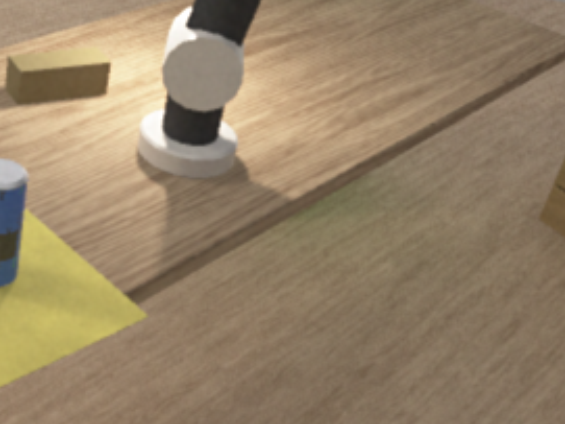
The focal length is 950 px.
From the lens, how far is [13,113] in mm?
1285

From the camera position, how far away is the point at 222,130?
1304 millimetres

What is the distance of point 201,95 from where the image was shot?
46.98 inches

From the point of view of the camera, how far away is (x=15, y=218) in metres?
0.939

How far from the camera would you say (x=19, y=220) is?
3.111 ft
